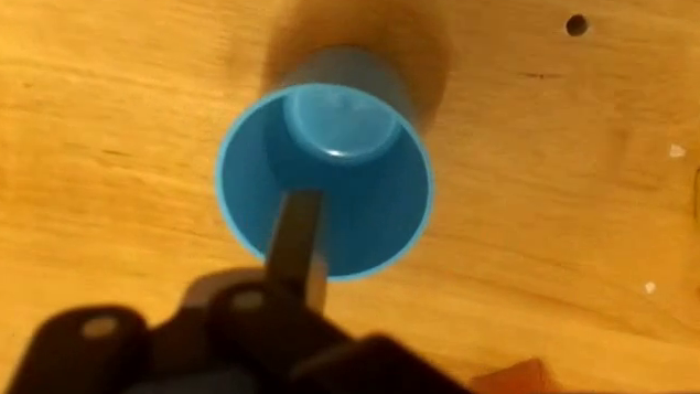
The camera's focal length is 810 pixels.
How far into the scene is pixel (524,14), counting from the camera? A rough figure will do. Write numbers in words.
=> Three hundred thirty-nine millimetres
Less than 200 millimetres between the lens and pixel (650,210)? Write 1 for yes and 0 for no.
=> 0
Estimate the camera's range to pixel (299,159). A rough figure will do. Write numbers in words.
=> Three hundred sixty-eight millimetres
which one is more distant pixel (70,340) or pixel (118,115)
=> Pixel (118,115)
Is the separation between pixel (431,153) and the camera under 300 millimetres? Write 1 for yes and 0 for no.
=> 0
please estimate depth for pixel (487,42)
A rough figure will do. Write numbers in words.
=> Three hundred forty-six millimetres
